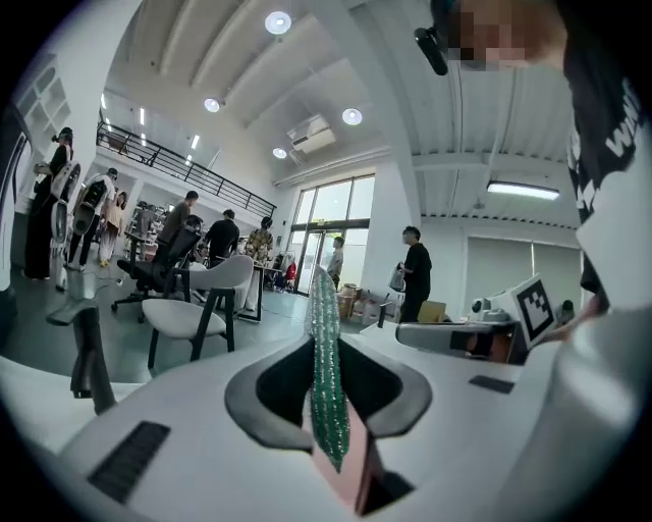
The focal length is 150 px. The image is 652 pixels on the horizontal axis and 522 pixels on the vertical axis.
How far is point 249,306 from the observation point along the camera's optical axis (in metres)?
2.145

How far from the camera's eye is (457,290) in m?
2.534

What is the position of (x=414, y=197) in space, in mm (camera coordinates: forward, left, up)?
(2204, -1471, 1019)

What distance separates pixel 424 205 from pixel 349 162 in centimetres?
277.6

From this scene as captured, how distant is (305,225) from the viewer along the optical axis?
527.1 cm

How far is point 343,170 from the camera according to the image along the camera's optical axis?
4.593m

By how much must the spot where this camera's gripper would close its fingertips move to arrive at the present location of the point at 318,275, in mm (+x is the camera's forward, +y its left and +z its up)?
(12, 13, 40)

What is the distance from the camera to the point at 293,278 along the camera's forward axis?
4767 mm

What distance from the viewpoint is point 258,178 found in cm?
517.9

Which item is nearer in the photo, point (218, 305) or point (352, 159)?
point (218, 305)

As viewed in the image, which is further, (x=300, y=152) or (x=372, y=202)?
(x=300, y=152)

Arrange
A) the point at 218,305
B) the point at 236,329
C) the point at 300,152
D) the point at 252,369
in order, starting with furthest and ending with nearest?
1. the point at 300,152
2. the point at 218,305
3. the point at 236,329
4. the point at 252,369

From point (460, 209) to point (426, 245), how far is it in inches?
41.53

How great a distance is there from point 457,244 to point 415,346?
379.0 cm

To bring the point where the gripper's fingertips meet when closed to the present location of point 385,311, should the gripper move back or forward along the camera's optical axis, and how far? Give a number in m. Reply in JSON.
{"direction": "forward", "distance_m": 0.952}

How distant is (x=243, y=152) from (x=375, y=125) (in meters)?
4.393

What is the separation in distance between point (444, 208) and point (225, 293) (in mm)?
3709

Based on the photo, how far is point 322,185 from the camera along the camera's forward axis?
528.0cm

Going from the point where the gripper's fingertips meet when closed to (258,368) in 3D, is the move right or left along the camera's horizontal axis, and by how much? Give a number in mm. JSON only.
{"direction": "left", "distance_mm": 37}

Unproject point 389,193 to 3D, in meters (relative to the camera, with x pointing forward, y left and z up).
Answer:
(3.662, -1.715, 1.738)

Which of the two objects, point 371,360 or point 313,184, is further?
point 313,184

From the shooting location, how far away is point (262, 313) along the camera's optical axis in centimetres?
225.0

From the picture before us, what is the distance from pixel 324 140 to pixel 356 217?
8.700 feet

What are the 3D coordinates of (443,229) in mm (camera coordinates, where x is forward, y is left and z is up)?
(2886, -2660, 659)

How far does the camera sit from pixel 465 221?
2628mm

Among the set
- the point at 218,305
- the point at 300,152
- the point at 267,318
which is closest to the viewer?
the point at 218,305

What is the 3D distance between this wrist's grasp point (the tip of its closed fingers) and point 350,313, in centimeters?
323.1
